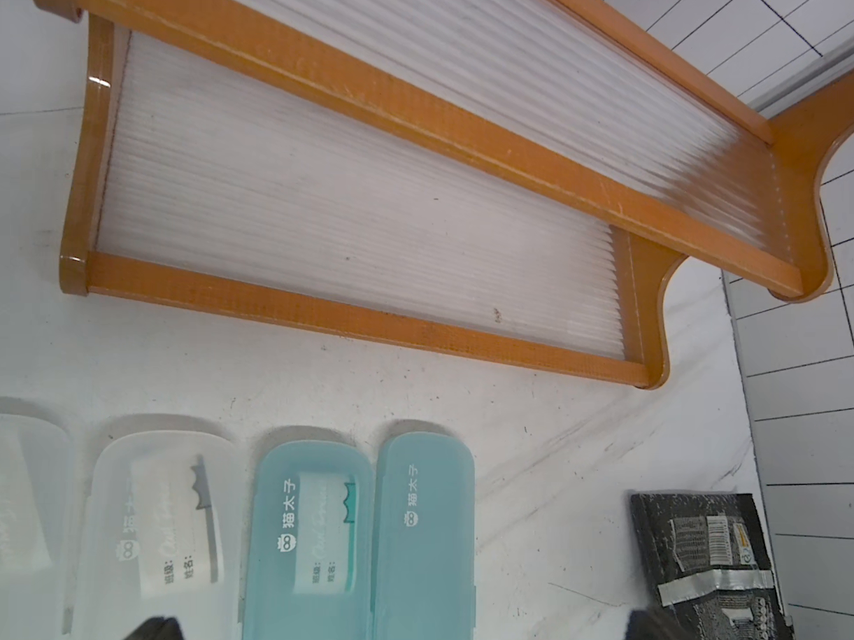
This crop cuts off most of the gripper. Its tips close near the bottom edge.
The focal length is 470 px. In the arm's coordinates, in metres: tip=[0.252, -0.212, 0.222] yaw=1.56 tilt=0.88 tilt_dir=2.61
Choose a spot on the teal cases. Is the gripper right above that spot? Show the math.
Teal cases: pixel (422, 598)
Spot straight below the gripper: (199, 548)
Error right in the image ~ 0.142 m
Error up in the image ~ -0.034 m
Image right, in the arm's axes = (cos(yaw), sin(yaw)) = (cos(1.56), sin(1.56)) = (0.011, 1.000)
Image up, in the arm's axes = (-sin(yaw), cos(yaw)) = (-1.000, 0.011)
Move = error right * image right + error up * image up = 0.142 * (0.011, 1.000) + (-0.034) * (-1.000, 0.011) = (0.036, 0.142) m
Target = tip + move = (0.252, -0.212) + (0.036, 0.142) = (0.288, -0.070) m
Distance to move = sqrt(0.036**2 + 0.142**2) = 0.146 m
Lined up (within 0.02 m)? 0.146 >= 0.02, so no
